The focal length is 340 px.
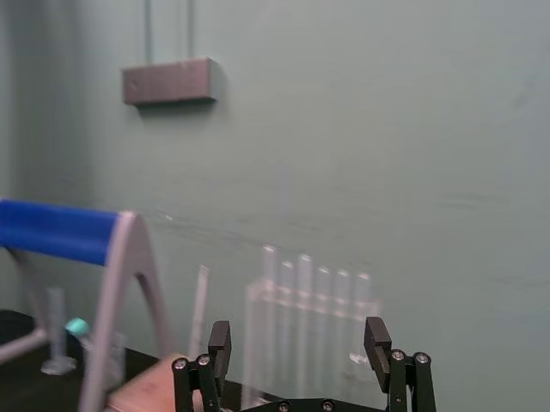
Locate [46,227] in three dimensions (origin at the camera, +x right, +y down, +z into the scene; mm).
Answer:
(-328, 23, 476)

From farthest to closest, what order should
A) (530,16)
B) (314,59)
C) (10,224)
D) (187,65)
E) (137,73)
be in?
1. (137,73)
2. (187,65)
3. (314,59)
4. (530,16)
5. (10,224)

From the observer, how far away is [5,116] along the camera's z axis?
112.3 cm

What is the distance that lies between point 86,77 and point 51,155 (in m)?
0.281

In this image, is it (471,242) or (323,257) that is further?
(323,257)

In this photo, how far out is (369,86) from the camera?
0.654 metres

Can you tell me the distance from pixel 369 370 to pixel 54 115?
1137mm

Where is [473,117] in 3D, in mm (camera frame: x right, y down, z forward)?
(341, -166, 588)

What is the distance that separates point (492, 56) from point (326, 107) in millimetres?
298

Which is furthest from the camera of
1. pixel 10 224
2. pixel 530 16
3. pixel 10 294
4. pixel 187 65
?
pixel 10 294

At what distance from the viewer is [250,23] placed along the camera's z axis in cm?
73.9

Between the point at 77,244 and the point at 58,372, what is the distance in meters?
0.247

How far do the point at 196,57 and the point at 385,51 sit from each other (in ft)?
1.428

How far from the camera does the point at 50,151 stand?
3.452 feet

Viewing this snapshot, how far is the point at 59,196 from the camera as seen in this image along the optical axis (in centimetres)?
105.8

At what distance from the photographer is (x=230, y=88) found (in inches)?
30.50

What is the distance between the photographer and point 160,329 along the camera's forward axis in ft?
1.621

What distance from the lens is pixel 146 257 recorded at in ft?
1.492

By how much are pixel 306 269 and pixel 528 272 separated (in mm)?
429

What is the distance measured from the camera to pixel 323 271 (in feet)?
1.320

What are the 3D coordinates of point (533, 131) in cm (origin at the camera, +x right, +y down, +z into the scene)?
(42.3, -13.3, 55.6)

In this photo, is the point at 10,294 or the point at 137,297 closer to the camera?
the point at 137,297

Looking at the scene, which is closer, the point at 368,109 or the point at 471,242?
the point at 471,242
